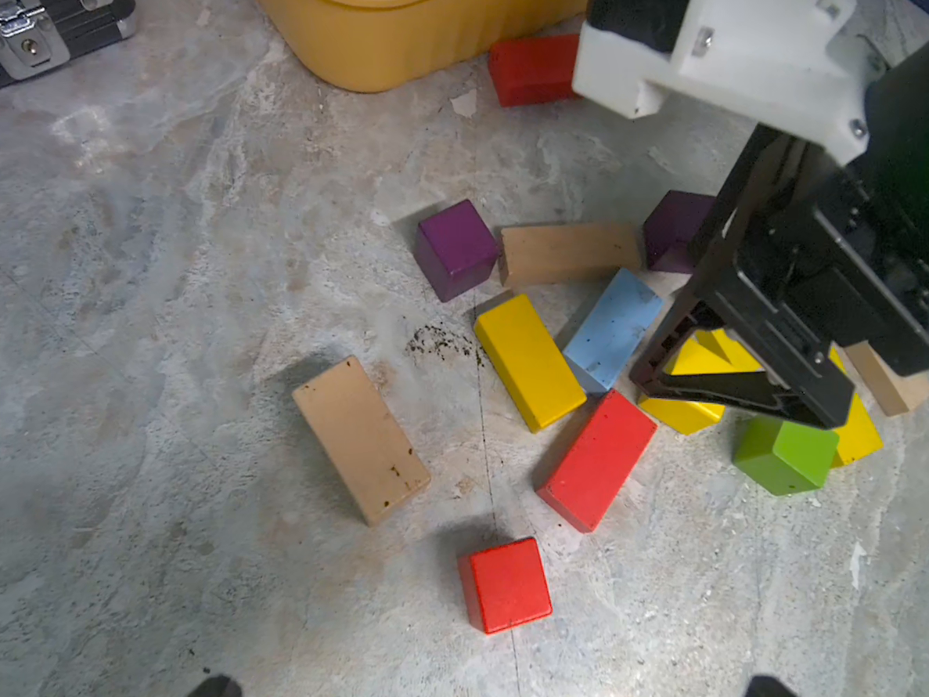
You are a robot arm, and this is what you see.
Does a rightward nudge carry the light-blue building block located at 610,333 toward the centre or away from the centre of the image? away from the centre
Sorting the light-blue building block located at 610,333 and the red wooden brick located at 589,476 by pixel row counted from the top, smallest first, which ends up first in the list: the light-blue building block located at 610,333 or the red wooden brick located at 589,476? the light-blue building block
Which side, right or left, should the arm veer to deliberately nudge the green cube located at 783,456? right
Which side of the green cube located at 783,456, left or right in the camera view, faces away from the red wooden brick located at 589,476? right
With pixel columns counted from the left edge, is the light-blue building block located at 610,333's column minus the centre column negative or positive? positive
